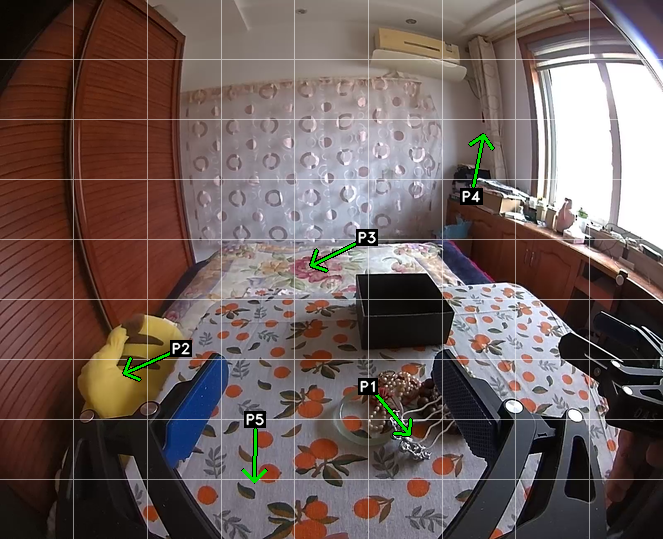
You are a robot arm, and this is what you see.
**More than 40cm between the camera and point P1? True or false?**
False.

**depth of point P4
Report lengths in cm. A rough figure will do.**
Approx. 184cm.

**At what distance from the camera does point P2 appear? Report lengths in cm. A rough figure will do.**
Approx. 34cm.

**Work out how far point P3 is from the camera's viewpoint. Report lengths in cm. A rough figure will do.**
Approx. 131cm.

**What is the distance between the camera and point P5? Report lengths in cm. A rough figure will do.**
Approx. 17cm.

